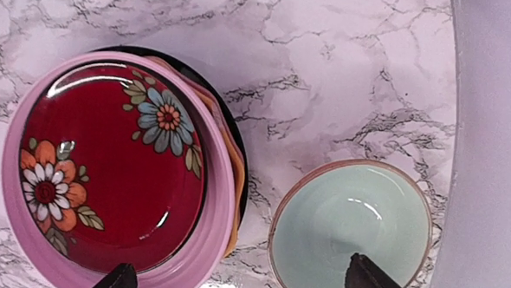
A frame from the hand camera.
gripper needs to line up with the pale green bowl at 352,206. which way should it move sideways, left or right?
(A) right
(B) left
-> A
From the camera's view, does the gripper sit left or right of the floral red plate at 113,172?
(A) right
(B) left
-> A
